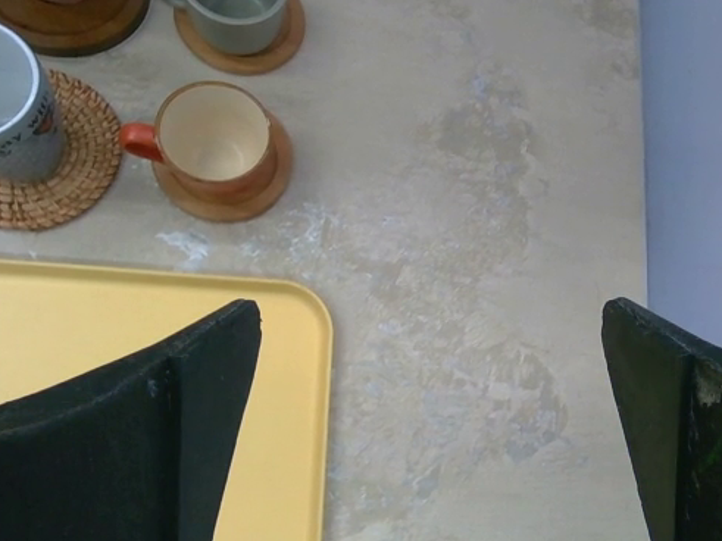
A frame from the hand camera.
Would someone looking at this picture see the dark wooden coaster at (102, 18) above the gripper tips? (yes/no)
Yes.

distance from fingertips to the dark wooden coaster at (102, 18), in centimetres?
That's about 36 centimeters.

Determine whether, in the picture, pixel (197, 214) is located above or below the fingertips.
Pixel (197, 214) appears above the fingertips in the picture.

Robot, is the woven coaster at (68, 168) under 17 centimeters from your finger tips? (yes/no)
No

